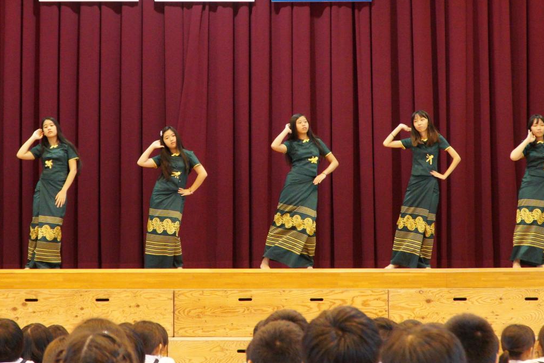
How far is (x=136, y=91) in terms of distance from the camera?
29.5 ft

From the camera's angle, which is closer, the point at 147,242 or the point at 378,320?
the point at 378,320

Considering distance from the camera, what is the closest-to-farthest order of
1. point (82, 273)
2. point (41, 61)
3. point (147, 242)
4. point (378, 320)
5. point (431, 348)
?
point (431, 348), point (378, 320), point (82, 273), point (147, 242), point (41, 61)

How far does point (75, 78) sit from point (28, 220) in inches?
56.7

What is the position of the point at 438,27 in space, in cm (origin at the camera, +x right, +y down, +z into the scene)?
(161, -150, 904)

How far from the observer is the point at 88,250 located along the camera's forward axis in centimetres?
886

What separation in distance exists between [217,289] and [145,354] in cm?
275

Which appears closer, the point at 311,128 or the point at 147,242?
the point at 147,242

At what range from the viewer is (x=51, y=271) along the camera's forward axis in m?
6.54

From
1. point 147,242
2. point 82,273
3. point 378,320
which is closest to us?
point 378,320

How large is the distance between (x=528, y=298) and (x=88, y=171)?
4376 millimetres

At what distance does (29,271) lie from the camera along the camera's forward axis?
648 cm

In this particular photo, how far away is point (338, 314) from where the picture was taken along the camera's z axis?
2.10 meters

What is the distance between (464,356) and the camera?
1.85 meters

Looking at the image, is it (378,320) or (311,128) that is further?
(311,128)

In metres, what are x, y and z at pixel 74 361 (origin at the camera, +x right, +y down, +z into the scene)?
(-0.42, 0.38, 1.97)

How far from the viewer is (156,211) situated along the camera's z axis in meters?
7.56

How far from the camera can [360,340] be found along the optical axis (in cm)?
206

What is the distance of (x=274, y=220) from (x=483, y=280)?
1886mm

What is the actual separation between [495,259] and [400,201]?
3.48ft

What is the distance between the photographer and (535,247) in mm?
7562

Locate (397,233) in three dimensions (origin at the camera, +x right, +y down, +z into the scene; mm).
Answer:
(1041, 428, 7779)

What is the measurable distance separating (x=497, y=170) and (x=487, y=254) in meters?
0.81
